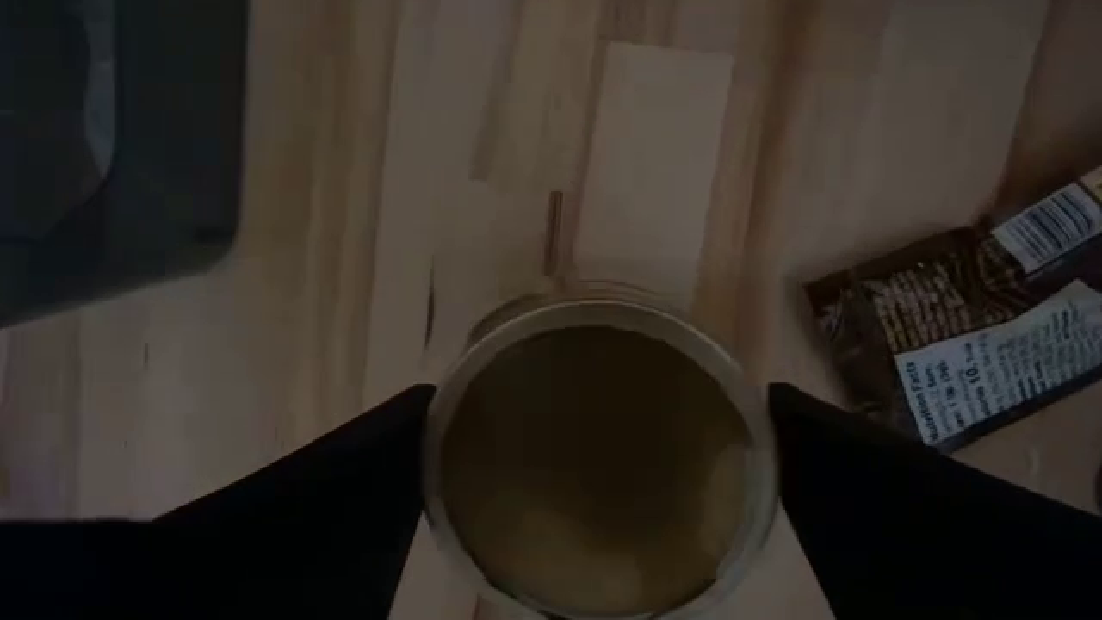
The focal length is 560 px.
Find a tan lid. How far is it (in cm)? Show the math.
Location: (593, 452)
Edges: (427, 415), (777, 501)
Span in the image = sqrt((777 - 427)^2 + (501 - 415)^2) = 360 px
Real span: about 5.9 cm
Distance from the camera = focal length * real span / span in the image = 560 * 5.9 / 360 = 9.2 cm
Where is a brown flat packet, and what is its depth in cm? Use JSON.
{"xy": [965, 336], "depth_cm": 17.4}
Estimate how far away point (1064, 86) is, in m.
0.175
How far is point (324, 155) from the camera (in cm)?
19.5
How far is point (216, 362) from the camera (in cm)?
20.9
